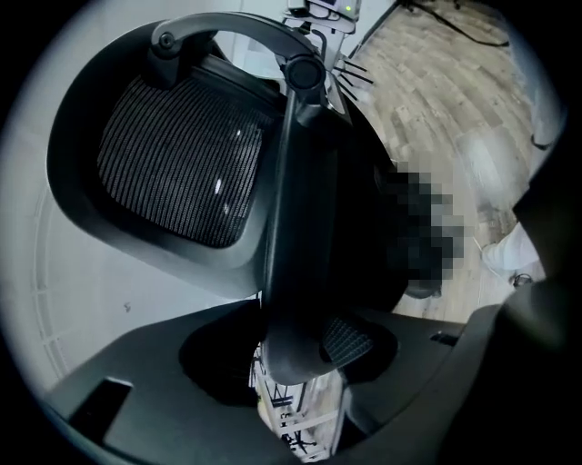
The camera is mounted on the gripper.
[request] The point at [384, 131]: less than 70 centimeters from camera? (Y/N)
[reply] N
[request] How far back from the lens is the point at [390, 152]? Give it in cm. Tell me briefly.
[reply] From the viewpoint of this photo, the point at [390, 152] is 94.0 centimeters away.
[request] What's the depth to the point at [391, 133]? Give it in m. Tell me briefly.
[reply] The range from the camera to the point at [391, 133] is 0.912 meters.
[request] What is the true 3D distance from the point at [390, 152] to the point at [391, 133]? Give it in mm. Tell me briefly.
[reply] The point at [390, 152] and the point at [391, 133] sit about 205 millimeters from each other.
